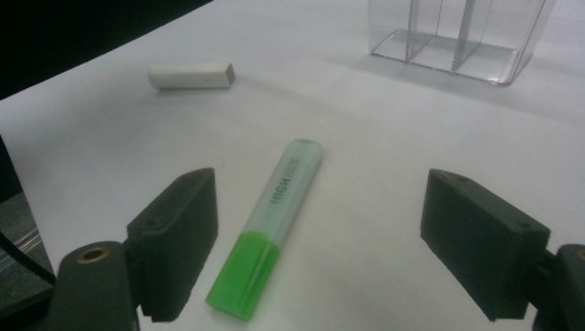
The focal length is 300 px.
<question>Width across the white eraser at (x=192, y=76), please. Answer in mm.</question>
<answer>~25 mm.</answer>
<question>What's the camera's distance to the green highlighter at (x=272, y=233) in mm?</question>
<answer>~165 mm.</answer>
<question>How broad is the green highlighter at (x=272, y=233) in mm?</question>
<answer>~24 mm.</answer>
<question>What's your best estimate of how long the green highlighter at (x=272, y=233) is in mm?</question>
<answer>~116 mm.</answer>
